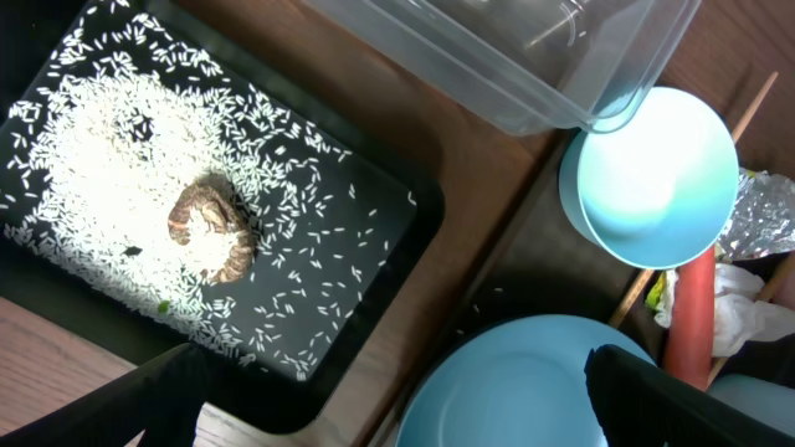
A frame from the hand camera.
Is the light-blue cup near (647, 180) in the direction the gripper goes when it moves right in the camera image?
yes
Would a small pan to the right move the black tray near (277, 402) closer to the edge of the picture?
yes
